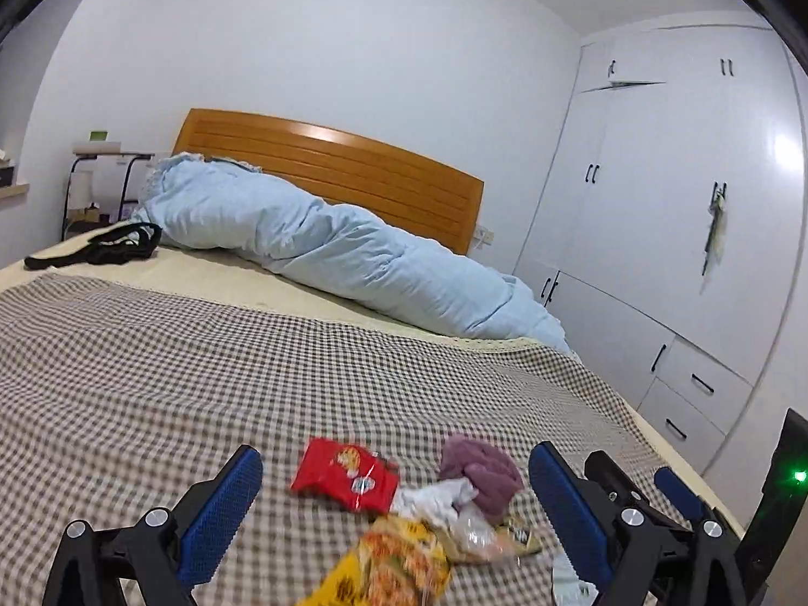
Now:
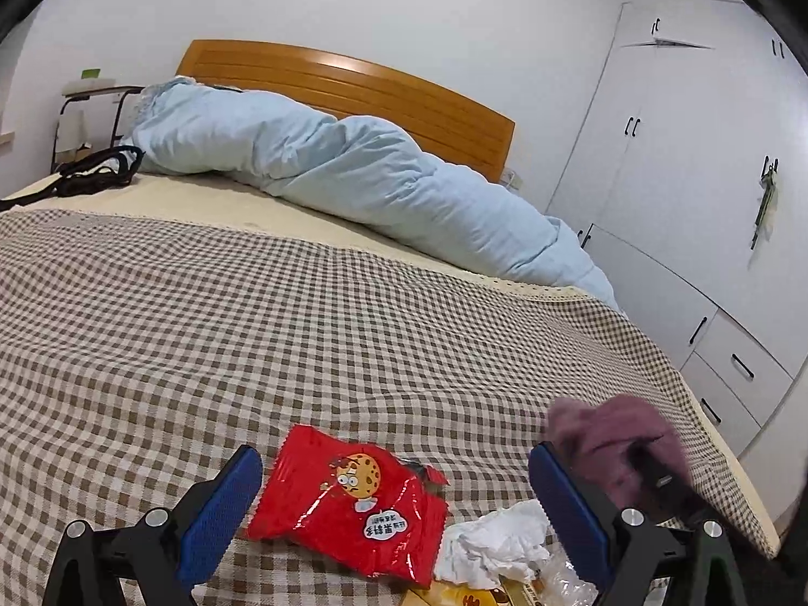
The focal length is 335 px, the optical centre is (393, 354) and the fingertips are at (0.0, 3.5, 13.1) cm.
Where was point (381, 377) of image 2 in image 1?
[362, 414]
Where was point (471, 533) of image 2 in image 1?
[408, 493]
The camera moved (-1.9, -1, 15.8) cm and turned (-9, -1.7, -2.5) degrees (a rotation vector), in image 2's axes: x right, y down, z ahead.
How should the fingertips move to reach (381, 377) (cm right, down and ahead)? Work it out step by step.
Match in image 1: (362, 414)
Lens distortion: small
With the camera's turn undone = (362, 414) rotated by (9, 1.7, 2.5) degrees = (371, 360)
Disparity in y = 360 - 377 = -17 px
Pixels from centre = 360 - 354 = 6 px
Depth = (focal length × move down - pixels from centre × move ahead) / disparity = (335 × (-1) - 6 × 15.8) / (-17) = (-335 - 94.8) / (-17) = -429.8 / (-17) = 25.3 cm
Right of the camera = (x - centre x) × depth / focal length = (381 - 393) × 25.3 / 335 = -0.9 cm
Down from the camera = (y - centre y) × depth / focal length = (377 - 354) × 25.3 / 335 = 1.7 cm
Offset = (right, down, depth) - fingertips = (-0.9, 1.7, 25.3) - (0.0, 3.5, 13.1) = (-0.9, -1.8, 12.2) cm
Between the fingers? no
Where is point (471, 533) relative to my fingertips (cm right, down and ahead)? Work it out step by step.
Match in image 1: (408, 493)
Lens distortion: too large to triangulate
Depth by eye ≈ 15.5 cm
Right of the camera ≈ 4.1 cm
Down from the camera ≈ 9.4 cm
Offset = (right, down, depth) - fingertips = (4.1, 9.4, 15.5) - (0.0, 3.5, 13.1) = (4.1, 5.9, 2.4) cm
Between the fingers? no
